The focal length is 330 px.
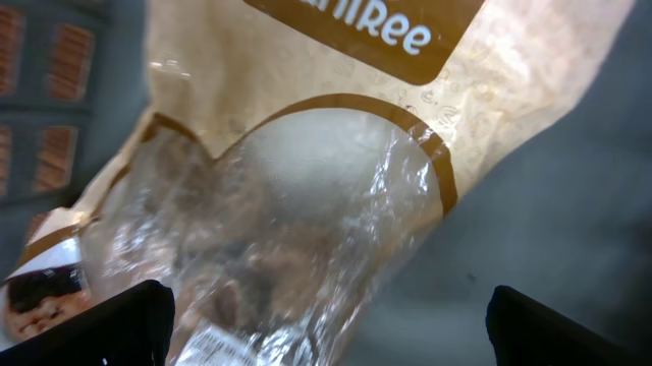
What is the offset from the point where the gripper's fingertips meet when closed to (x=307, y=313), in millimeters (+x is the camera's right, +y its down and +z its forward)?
(-6, 13, 24)

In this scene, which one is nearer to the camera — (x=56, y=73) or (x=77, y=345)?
(x=77, y=345)

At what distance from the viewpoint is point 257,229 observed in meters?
0.122

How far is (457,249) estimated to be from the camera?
13.8cm

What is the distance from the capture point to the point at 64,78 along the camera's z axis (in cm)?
11.7

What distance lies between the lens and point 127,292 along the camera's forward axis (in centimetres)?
8.2

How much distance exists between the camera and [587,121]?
12.1 centimetres

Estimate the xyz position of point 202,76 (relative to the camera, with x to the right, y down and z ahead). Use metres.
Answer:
(-0.045, -0.039, 0.119)

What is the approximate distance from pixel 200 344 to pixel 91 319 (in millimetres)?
56

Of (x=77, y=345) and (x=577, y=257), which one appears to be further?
(x=577, y=257)

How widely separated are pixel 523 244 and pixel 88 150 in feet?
0.593

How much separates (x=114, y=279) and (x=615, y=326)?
19.8cm

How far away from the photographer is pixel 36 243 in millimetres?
128

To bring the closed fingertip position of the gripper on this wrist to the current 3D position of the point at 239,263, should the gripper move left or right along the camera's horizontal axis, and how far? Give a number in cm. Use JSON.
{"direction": "left", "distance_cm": 3.1}

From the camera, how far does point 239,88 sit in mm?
119

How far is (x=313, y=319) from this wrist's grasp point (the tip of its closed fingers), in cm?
2.9

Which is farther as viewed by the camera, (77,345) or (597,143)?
(597,143)

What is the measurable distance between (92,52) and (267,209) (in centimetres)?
8.8

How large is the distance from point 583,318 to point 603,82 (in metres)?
0.094

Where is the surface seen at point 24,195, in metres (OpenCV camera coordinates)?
(-0.110, 0.004, 0.120)

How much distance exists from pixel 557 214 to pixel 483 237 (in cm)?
2.9

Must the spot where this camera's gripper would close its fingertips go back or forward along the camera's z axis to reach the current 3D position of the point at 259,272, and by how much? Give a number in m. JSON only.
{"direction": "forward", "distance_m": 0.025}

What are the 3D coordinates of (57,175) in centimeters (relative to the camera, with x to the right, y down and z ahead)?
(-10.5, -0.3, 12.8)

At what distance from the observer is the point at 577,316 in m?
0.135

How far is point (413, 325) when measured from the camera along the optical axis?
5.85 inches
